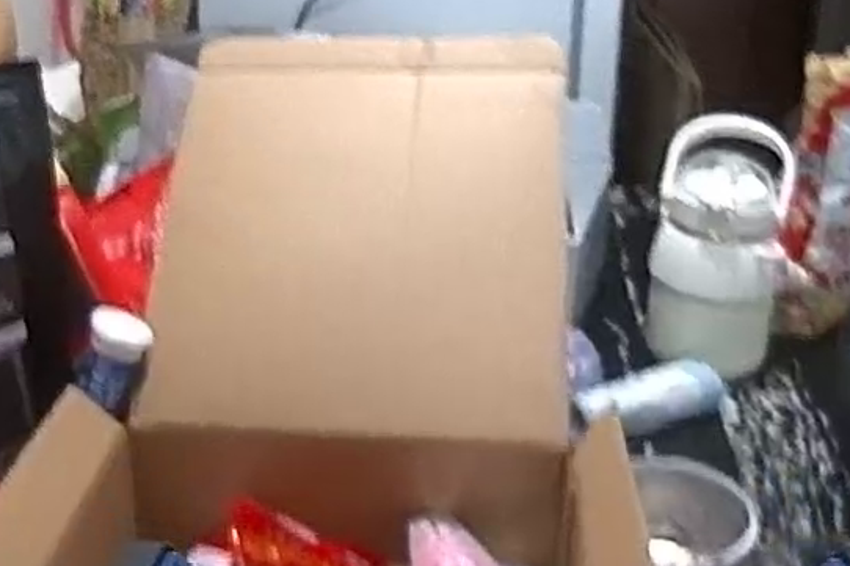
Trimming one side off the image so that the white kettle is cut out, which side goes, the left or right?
Right.
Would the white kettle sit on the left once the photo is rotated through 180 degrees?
Yes.
